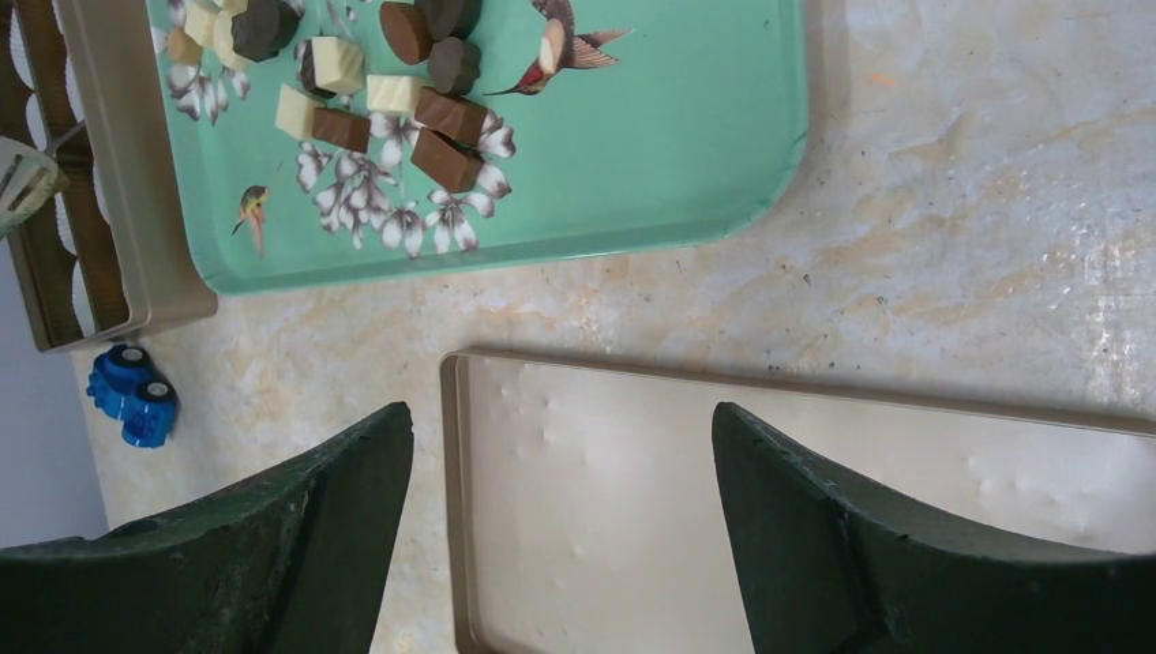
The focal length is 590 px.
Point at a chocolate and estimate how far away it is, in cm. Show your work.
Position in the image: (447, 162)
Edges: (414, 146), (476, 180)
Apparent size = √((476 − 414)² + (180 − 146)²) = 71 px
True size ≈ 3.9 cm
Distance from the camera = focal length × true size / apparent size = 590 × 3.9 / 71 = 32.4 cm
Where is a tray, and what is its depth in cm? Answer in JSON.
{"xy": [644, 157], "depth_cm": 26.8}
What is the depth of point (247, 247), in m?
0.435
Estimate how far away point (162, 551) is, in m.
0.060
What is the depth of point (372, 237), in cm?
36.5
